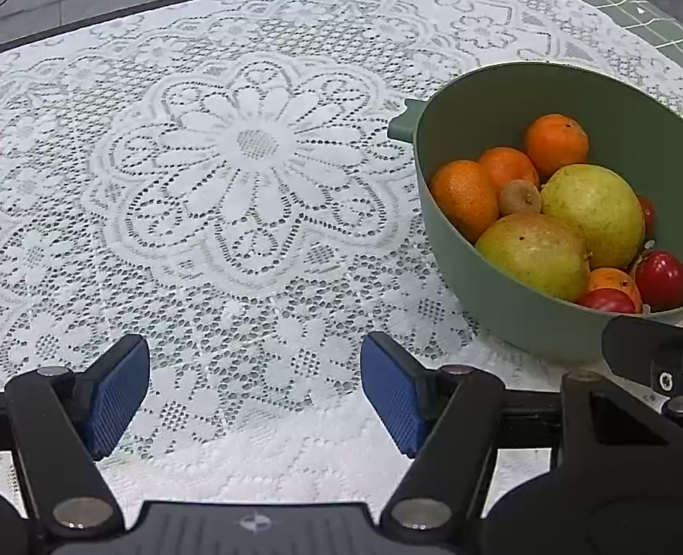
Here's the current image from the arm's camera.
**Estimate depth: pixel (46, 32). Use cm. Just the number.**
135.3

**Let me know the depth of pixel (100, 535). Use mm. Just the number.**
59

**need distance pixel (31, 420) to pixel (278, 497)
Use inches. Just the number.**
7.9

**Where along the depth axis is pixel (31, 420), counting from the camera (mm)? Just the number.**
80

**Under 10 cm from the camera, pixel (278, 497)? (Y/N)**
N

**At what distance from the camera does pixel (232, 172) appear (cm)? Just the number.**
39.7

